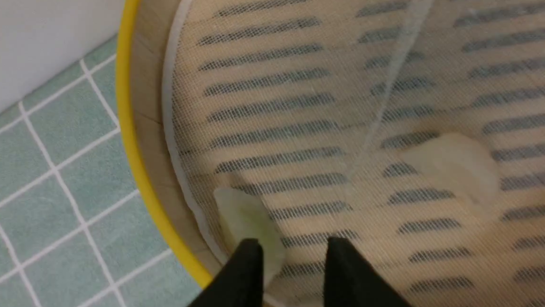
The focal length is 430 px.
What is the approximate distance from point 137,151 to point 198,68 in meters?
0.07

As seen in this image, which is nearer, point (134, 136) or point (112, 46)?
point (134, 136)

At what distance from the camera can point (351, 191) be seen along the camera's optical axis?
0.723ft

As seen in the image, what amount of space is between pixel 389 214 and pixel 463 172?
1.71 inches

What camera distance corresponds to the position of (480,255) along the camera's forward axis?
0.21 metres

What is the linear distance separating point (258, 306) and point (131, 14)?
15.8 cm

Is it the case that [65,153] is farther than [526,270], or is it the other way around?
[65,153]

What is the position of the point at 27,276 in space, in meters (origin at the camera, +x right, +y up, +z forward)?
(-0.144, -0.072, 0.255)

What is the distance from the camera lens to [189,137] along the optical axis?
0.23 metres

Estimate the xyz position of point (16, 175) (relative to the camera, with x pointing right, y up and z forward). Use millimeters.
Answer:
(-155, -14, 265)

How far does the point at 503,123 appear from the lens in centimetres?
21.8

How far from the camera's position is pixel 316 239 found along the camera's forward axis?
218 millimetres

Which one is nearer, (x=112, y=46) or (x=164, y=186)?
(x=164, y=186)

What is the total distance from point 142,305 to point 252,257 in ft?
0.55

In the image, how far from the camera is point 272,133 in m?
0.23

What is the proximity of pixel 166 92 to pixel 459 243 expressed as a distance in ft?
0.56

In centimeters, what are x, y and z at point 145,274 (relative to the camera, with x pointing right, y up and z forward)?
(-7.2, -6.9, 24.3)

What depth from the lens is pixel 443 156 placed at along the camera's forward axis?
0.22 m

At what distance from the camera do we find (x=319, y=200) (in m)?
0.22

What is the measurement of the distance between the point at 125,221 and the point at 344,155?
0.429ft

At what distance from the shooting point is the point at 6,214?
263 mm
